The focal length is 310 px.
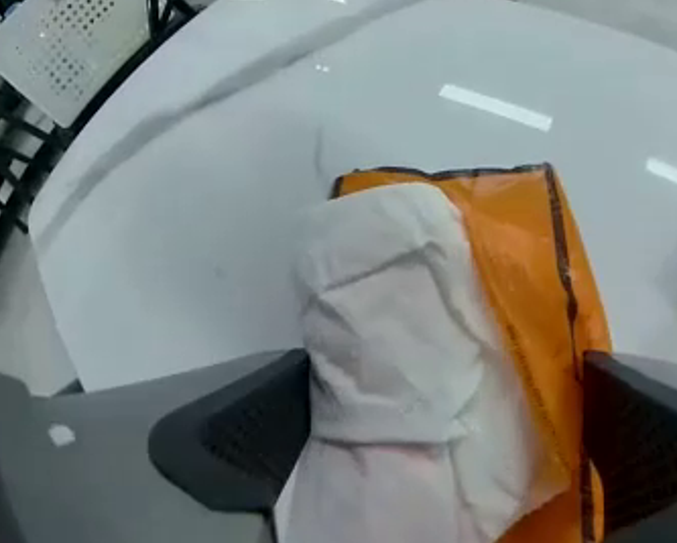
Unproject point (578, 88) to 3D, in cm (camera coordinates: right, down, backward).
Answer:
(16.4, -12.7, -14.5)

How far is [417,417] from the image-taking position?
7.2cm

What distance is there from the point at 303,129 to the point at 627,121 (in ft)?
0.777

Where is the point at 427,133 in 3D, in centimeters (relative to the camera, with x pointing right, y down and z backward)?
(5.5, -9.0, -18.1)

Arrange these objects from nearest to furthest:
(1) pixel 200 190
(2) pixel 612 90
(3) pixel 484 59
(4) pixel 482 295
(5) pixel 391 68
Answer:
(4) pixel 482 295, (2) pixel 612 90, (3) pixel 484 59, (5) pixel 391 68, (1) pixel 200 190

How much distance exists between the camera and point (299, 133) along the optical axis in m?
0.220

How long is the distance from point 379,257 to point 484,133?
14.3cm

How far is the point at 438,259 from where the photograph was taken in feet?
0.244

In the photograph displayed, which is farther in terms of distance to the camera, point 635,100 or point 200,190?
point 200,190

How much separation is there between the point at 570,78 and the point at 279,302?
0.252m

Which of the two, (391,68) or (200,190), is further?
(200,190)

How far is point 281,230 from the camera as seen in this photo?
0.654ft

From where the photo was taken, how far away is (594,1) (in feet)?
1.979

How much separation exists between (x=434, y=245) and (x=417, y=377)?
1.29 inches

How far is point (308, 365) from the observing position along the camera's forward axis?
8.8 centimetres

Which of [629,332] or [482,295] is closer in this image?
[482,295]

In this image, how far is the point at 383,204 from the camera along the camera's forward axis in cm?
8.3

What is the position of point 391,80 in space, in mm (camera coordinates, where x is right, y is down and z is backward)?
(33, -146, -206)

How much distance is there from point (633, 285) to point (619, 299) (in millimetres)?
12

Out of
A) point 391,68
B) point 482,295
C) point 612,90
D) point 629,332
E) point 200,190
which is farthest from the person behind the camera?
point 200,190

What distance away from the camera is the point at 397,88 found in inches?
7.94

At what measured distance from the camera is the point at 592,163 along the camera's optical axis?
132mm
